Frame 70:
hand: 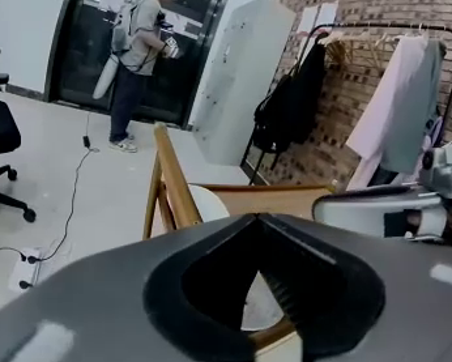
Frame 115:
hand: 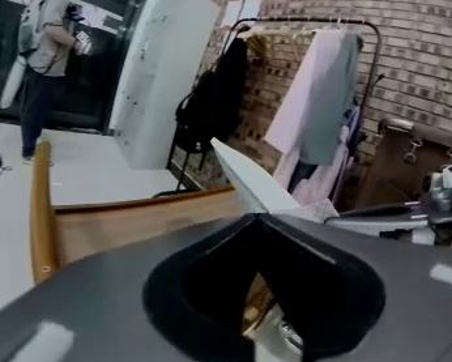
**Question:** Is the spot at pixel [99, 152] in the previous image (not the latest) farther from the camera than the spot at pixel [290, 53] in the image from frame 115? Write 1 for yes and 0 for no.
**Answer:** 1

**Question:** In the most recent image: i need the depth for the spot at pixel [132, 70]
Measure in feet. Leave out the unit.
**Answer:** 6.4

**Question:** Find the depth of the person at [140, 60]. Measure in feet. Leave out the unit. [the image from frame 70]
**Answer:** 4.5

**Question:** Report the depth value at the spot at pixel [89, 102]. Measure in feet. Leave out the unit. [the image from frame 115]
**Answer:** 7.0

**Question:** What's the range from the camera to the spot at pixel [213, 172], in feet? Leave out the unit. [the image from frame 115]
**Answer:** 5.5

